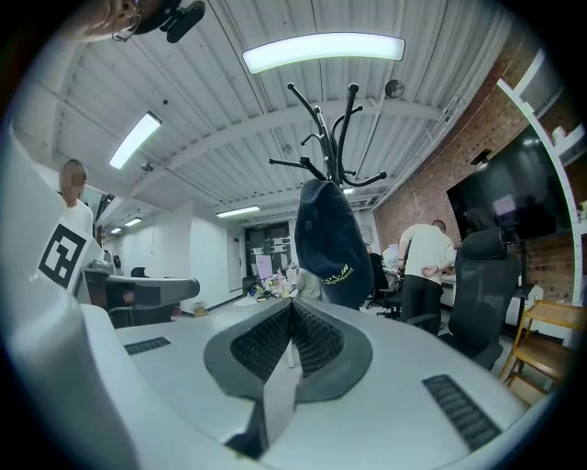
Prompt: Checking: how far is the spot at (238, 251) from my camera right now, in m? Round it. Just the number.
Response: 4.84

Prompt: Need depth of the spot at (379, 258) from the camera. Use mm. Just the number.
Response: 2060

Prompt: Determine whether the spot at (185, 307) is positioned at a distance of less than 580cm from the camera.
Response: Yes

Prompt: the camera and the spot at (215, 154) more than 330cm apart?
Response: No

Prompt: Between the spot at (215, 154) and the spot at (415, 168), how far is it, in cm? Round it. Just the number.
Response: 357

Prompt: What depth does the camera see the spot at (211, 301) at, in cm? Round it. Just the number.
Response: 316

